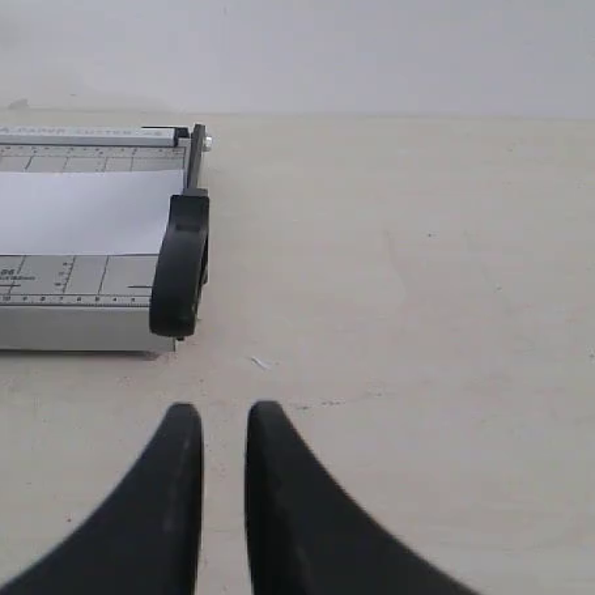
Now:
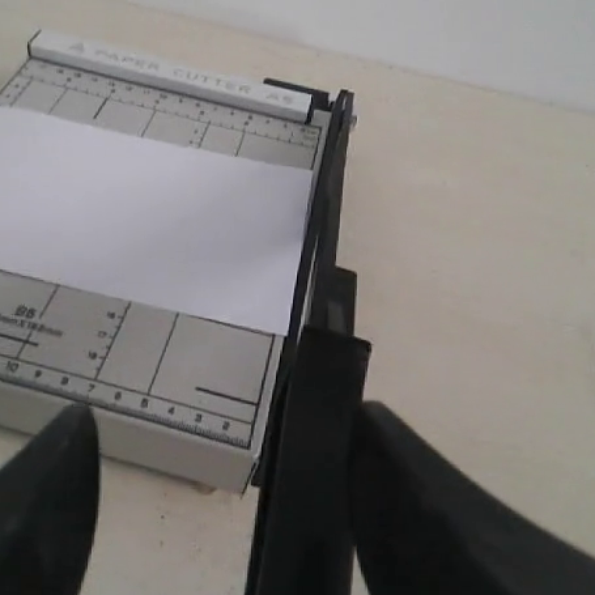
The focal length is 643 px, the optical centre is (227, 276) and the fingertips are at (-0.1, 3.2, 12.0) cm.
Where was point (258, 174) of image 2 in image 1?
[146, 177]
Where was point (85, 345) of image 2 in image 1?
[51, 280]
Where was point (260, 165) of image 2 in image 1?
[147, 173]
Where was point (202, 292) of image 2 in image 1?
[121, 242]
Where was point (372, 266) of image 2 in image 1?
[238, 225]
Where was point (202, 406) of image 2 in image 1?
[134, 294]
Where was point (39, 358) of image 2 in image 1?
[23, 292]
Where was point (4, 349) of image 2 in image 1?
out of view
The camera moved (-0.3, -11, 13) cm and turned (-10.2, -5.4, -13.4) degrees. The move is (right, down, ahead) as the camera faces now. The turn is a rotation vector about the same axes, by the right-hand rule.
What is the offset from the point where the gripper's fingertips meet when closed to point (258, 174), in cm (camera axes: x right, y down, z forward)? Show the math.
In image 1: (146, 177)
Lens distortion: small
Corrected for the turn = (146, 177) rotated by (10.2, 5.4, 13.4) degrees = (244, 47)
Shift in y = 47 - 174 = -127 px
Pixels from centre = 47 - 276 = -229 px
Depth = (focal length * move down - pixels from centre * move ahead) / shift = (643 * (-11) - (-229) * 13) / (-127) = (-7073 - (-2977)) / (-127) = -4096 / (-127) = 32.3 cm
Right of the camera = (x - centre x) * depth / focal length = (258 - 227) * 32.3 / 643 = 1.6 cm
Down from the camera = (y - centre y) * depth / focal length = (174 - 276) * 32.3 / 643 = -5.1 cm
Offset = (right, down, depth) - fingertips = (1.6, -5.1, 32.3) - (-0.1, 3.2, 12.0) = (1.7, -8.3, 20.3) cm
If I closed now, would that point be between the fingertips? no
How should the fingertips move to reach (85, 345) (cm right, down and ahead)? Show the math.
In image 1: (51, 280)
Lens distortion: small
Corrected for the turn = (51, 280) rotated by (10.2, 5.4, 13.4) degrees = (129, 132)
Shift in y = 132 - 345 = -213 px
Pixels from centre = 132 - 276 = -144 px
Depth = (focal length * move down - pixels from centre * move ahead) / shift = (643 * (-11) - (-144) * 13) / (-213) = (-7073 - (-1872)) / (-213) = -5201 / (-213) = 24.4 cm
Right of the camera = (x - centre x) * depth / focal length = (85 - 227) * 24.4 / 643 = -5.4 cm
Down from the camera = (y - centre y) * depth / focal length = (345 - 276) * 24.4 / 643 = 2.6 cm
Offset = (right, down, depth) - fingertips = (-5.4, 2.6, 24.4) - (-0.1, 3.2, 12.0) = (-5.3, -0.6, 12.4) cm
If I closed now, would that point be between the fingertips? no
